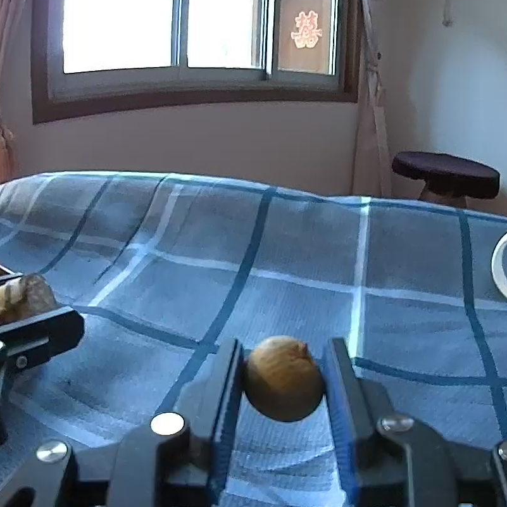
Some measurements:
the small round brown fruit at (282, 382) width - 2.2 centimetres
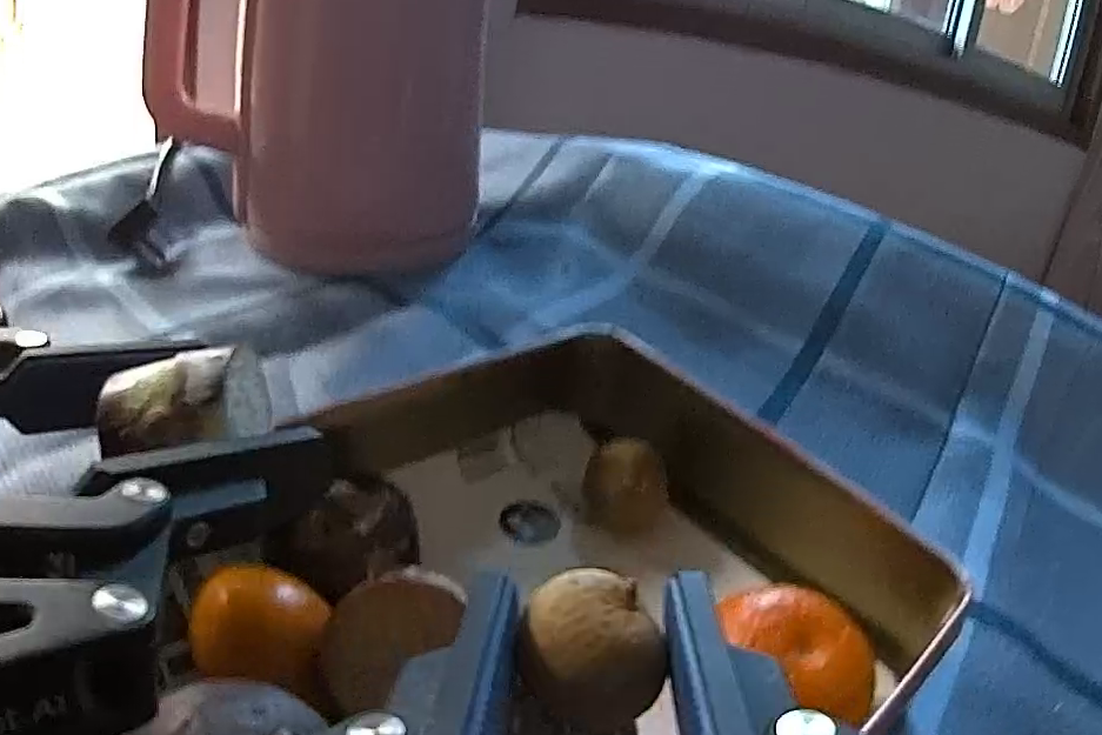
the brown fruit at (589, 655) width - 2.2 centimetres
